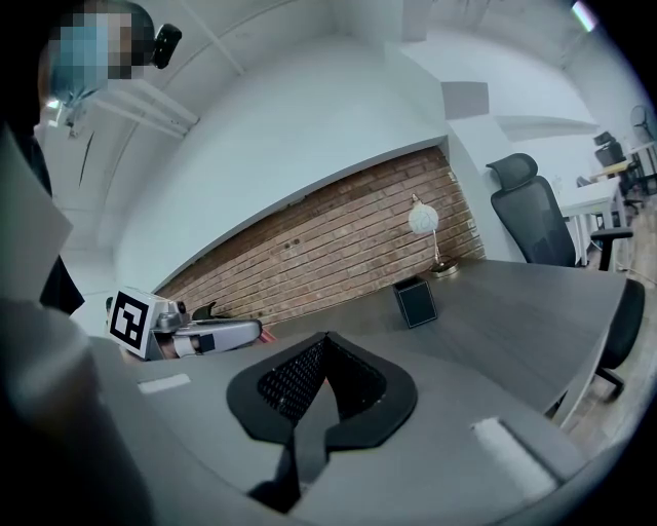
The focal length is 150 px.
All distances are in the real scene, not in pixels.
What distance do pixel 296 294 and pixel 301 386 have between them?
898mm

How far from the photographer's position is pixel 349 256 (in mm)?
873

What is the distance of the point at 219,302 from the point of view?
107.8 cm

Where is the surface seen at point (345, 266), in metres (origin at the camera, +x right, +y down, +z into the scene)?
(0.092, 0.042, 0.879)

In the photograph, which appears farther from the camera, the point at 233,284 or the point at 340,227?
the point at 233,284

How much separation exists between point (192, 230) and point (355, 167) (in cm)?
122.2

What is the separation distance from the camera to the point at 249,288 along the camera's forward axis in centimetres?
100.6

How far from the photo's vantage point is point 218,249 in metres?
1.051

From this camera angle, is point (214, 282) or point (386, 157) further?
point (214, 282)

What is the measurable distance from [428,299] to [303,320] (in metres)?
0.687

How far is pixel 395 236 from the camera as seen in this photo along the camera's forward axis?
0.818m

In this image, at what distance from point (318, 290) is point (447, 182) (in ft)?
3.331

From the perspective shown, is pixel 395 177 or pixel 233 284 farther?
pixel 233 284

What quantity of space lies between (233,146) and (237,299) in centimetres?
110.8

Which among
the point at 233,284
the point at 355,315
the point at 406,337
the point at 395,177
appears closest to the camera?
the point at 406,337

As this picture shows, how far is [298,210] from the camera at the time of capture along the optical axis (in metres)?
0.916

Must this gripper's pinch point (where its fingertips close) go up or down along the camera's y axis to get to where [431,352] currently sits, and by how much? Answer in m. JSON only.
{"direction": "down", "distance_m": 0.143}

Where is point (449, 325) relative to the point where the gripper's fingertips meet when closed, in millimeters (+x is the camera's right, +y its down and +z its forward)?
(302, 110, 203)

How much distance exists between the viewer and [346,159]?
2.337 feet

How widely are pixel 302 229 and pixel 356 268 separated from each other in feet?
1.304

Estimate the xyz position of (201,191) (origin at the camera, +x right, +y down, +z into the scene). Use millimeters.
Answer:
(-954, -505, 910)

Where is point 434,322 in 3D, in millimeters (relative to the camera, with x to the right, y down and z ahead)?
(283, 169, 352)

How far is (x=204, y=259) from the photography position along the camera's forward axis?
1089 mm

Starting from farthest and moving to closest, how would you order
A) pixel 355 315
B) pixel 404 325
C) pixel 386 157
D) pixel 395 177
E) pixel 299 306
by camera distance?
pixel 299 306 → pixel 395 177 → pixel 386 157 → pixel 355 315 → pixel 404 325

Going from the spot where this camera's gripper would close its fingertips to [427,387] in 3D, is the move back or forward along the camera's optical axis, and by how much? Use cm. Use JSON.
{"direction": "forward", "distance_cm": 8.2}

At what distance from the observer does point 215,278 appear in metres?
1.074

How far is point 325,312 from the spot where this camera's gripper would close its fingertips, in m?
0.762
